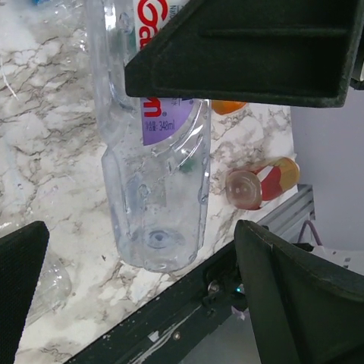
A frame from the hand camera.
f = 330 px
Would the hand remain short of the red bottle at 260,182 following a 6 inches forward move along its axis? yes
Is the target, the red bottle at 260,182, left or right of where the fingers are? right
